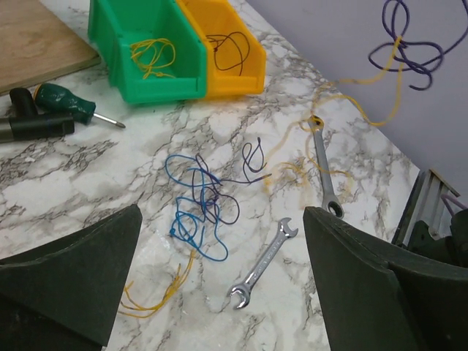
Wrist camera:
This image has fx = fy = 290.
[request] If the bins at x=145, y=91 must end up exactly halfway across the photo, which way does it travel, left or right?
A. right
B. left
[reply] A.
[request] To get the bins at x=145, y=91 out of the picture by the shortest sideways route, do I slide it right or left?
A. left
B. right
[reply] A.
